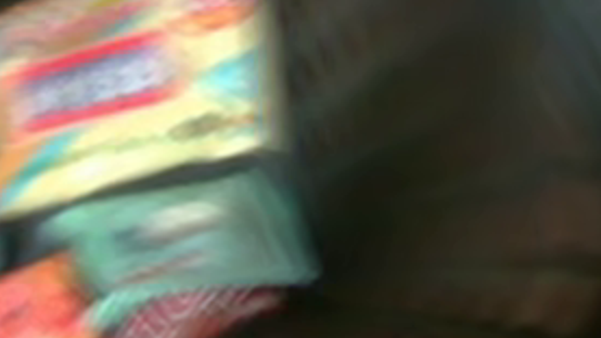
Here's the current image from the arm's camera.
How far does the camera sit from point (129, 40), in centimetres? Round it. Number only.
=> 36
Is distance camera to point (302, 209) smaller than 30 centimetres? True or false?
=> False
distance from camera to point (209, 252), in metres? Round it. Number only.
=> 0.38
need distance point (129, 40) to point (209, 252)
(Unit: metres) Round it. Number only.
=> 0.12
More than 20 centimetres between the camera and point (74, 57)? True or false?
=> True
